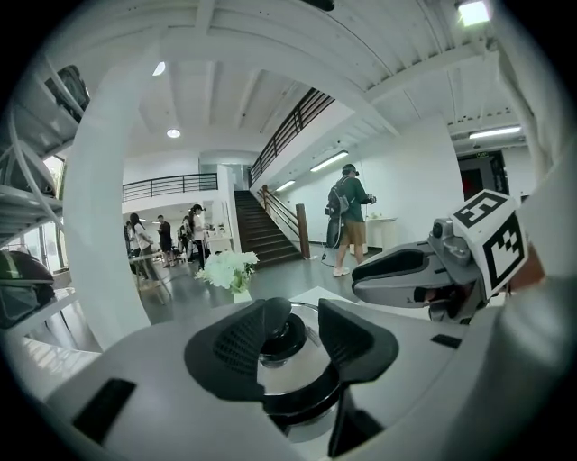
Input: Estimate the real-world distance between the spot at pixel (416,203) and the spot at pixel (260,115). Report lengths in feet.
Output: About 22.1 feet
Input: Tell me by how much the spot at pixel (260,115) is farther from the camera than the spot at pixel (296,109). Report lengths in feet.
Output: About 7.5 feet
Input: Find the difference in distance from the camera, the spot at pixel (267,173) versus the spot at pixel (292,253). Report lengths in feet.
Output: About 3.5 feet
Input: Depth to the spot at pixel (196,181), please. Report lengths in feet.
Output: About 17.5 feet
Input: Work out how far the spot at pixel (416,203) is from the camera's viewpoint. Report lengths in feet.
Output: About 6.6 feet
